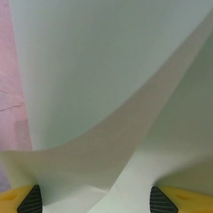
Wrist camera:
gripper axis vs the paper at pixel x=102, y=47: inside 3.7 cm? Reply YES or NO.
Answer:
NO.
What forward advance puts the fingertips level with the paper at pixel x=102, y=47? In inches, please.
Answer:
0.4
